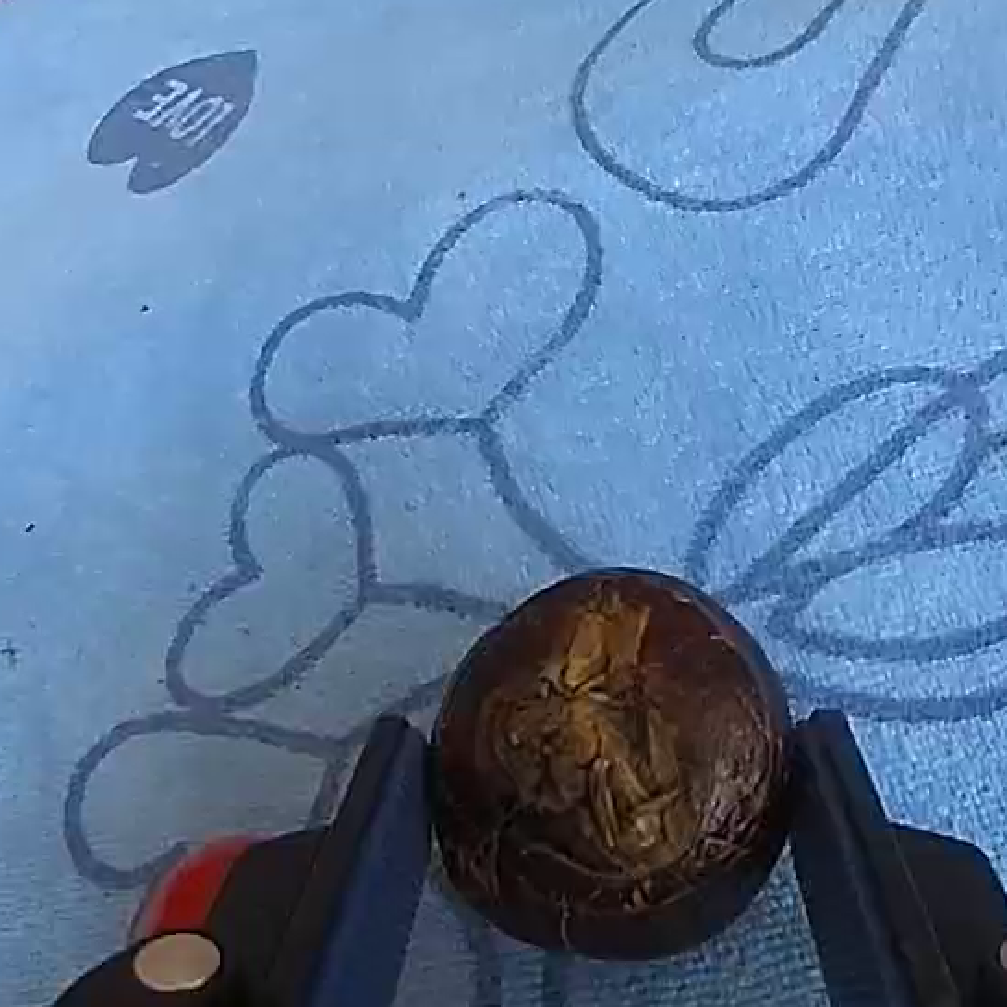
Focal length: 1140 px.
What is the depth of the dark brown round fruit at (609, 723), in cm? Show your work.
Real size ≈ 4.1 cm
Edge pixels: (609, 571), (609, 956)
Size in the image = 956 − 571 = 385 px
Distance = focal length × real size ÷ size in the image = 1140 × 4.1 ÷ 385 = 12.1 cm
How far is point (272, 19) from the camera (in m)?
0.362
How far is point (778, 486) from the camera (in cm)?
17.5
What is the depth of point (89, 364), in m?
0.250
